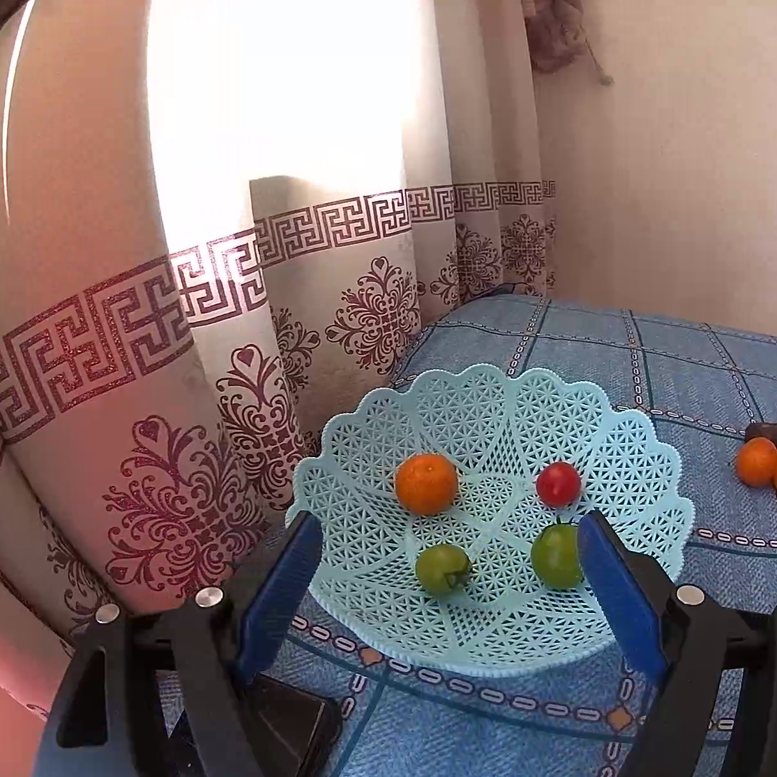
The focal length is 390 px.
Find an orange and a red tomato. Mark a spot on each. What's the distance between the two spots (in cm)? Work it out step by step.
Orange: pixel (427, 478), depth ≈ 22.8 cm
Red tomato: pixel (558, 484), depth ≈ 23.0 cm
Offset across the image ≈ 8.0 cm
Depth offset = 23.0 − 22.8 = 0.2 cm
Total distance = √(offset across the image² + depth offset²) = √(8.0² + 0.2²) = 8.0 cm
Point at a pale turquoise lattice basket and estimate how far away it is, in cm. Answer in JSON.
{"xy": [498, 426], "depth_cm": 28.4}
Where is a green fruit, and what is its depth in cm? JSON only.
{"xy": [555, 550], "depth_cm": 18.2}
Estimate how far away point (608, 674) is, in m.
0.149
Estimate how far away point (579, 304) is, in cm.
55.6
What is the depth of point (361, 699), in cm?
14.9
